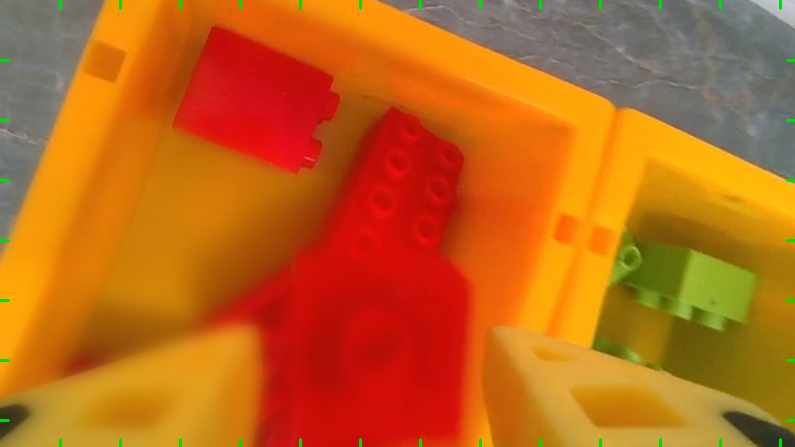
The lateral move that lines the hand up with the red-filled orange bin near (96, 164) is 6 cm left.
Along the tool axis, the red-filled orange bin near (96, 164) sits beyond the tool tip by 3 cm.
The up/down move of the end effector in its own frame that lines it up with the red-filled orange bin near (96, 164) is 2 cm up.
